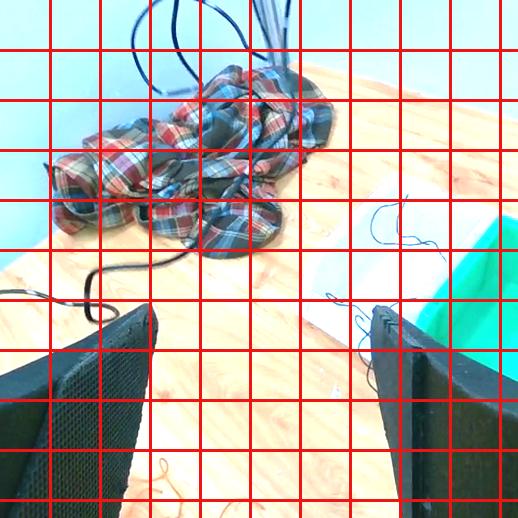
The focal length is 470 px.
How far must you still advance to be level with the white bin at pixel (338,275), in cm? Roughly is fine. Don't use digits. twenty-two centimetres
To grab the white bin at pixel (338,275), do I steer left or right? right
